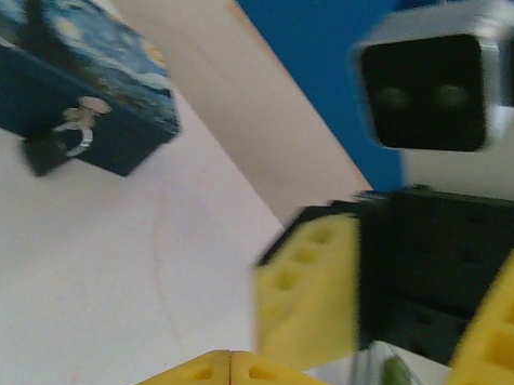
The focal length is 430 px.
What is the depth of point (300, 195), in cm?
67.5
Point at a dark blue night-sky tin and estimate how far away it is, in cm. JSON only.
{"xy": [48, 67], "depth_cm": 29.5}
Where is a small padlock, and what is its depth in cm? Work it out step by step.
Position in the image: (48, 150)
Edge pixels: (27, 161), (90, 130)
Span in pixels = √((90 - 27)² + (161 - 130)²) = 70 px
True span ≈ 5.5 cm
Distance from the camera = focal length × true span / span in pixels = 430 × 5.5 / 70 = 33.8 cm
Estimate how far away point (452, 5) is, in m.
0.132
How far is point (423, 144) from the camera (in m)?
0.145
